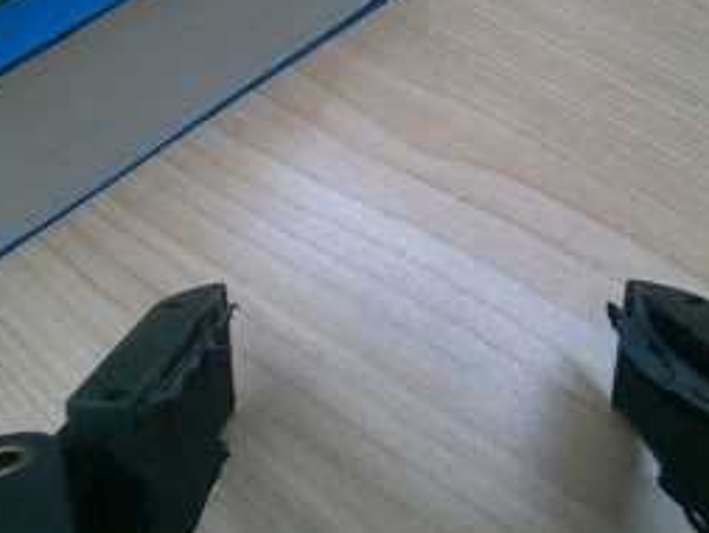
<question>When you look at this photo, can you tell me which of the two, point (250, 360) or point (186, 144), is positioned farther away from the camera that took it? Use a full sentence.</question>
<answer>Seen from the camera, of point (250, 360) and point (186, 144) the further one is point (186, 144).</answer>
<question>When you look at this photo, can you tell me which of the two, point (21, 450) or point (503, 453), is positioned farther away from the camera that took it? Use a full sentence.</question>
<answer>Seen from the camera, of point (21, 450) and point (503, 453) the further one is point (503, 453).</answer>
<question>When you look at this photo, can you tell me which of the two, point (463, 483) or point (147, 402), is positioned farther away from the camera that took it? Use a full sentence.</question>
<answer>Seen from the camera, of point (463, 483) and point (147, 402) the further one is point (463, 483).</answer>
<question>How far into the scene is point (91, 368), counting from the camera? (in mm) Use a full sentence.</question>
<answer>Along the camera's viewing axis, point (91, 368) is 112 mm out.</answer>
<question>Taking depth into account, what's the distance between point (21, 450) and point (186, 144)? (in mm) Use a full sentence.</question>
<answer>The real-world distance between point (21, 450) and point (186, 144) is approximately 91 mm.</answer>
